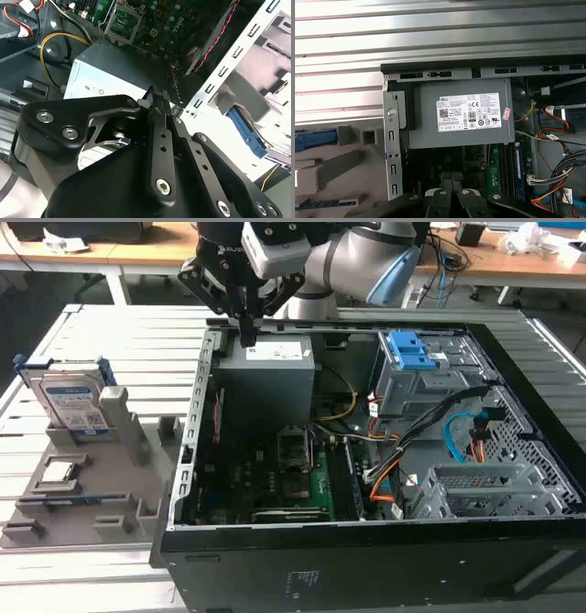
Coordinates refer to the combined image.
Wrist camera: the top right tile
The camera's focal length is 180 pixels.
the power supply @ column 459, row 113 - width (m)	0.080
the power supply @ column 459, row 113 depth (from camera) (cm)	22.0
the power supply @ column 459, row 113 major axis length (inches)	4.4
